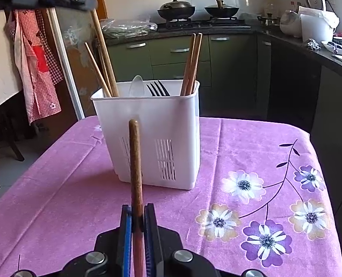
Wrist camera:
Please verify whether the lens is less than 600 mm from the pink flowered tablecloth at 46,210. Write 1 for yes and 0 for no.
1
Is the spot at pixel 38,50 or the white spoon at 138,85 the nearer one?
The white spoon at 138,85 is nearer the lens.
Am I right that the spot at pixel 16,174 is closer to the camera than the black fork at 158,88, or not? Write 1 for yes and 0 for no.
0
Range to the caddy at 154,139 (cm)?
Roughly 31.2 cm.
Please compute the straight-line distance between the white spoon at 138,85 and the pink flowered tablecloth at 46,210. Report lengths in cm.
approx 25.5 cm
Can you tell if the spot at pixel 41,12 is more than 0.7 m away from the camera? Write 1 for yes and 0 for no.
1
